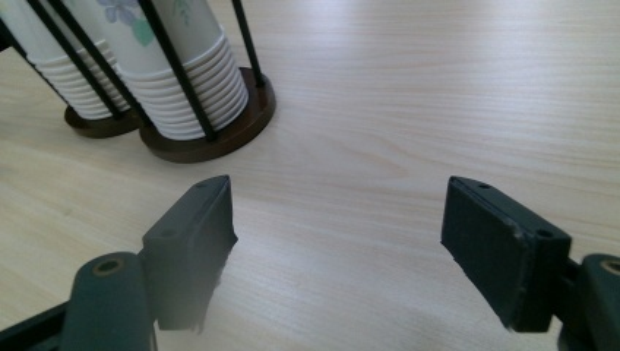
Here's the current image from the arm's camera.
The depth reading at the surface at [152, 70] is 18 centimeters.
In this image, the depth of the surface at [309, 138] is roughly 22 centimeters.
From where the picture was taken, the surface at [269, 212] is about 18 centimeters away.
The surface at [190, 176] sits 21 centimeters from the camera.
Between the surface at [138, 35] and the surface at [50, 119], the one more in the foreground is the surface at [138, 35].
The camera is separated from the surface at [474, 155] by 18 centimeters.
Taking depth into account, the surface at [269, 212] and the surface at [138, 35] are 12 centimeters apart.
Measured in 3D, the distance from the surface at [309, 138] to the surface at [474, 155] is 10 centimeters.
